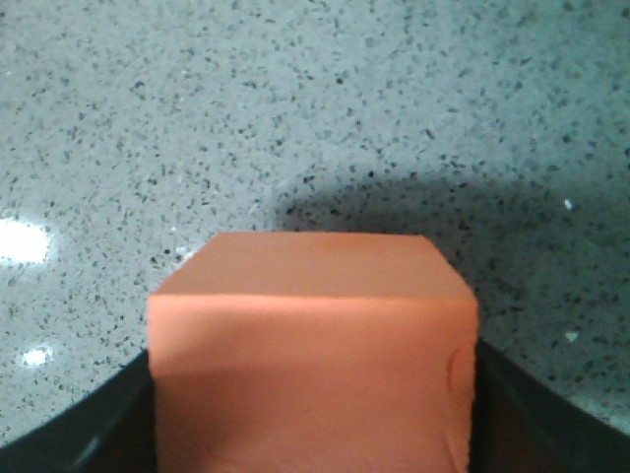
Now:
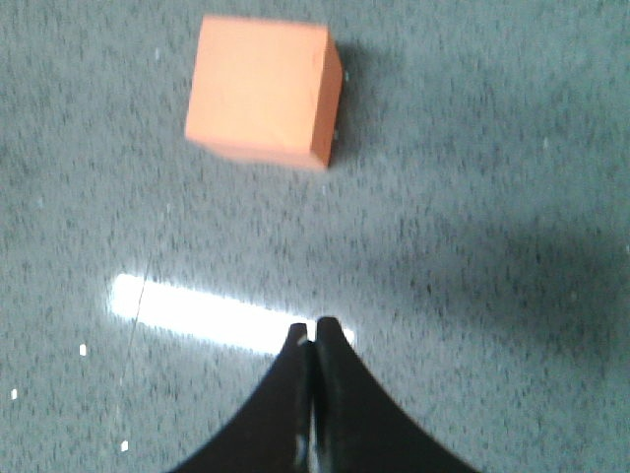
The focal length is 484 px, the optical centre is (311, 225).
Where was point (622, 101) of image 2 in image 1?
out of view
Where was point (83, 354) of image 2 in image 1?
out of view
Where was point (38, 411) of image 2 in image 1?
out of view
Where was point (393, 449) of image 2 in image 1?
on the gripper
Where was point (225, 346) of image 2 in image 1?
out of view
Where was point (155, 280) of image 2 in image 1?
out of view
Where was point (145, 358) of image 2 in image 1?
out of view
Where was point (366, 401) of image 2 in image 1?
on the gripper
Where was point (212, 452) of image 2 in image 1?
on the gripper
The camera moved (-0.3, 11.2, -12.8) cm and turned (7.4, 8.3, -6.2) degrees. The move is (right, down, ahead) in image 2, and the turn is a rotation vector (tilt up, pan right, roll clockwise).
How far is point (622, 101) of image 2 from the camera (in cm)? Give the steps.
Match in image 1: out of view, so can't triangulate
Estimated depth ~ 26.2 cm
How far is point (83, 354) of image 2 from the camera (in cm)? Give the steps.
Match in image 1: out of view, so can't triangulate
Estimated depth ~ 29.6 cm
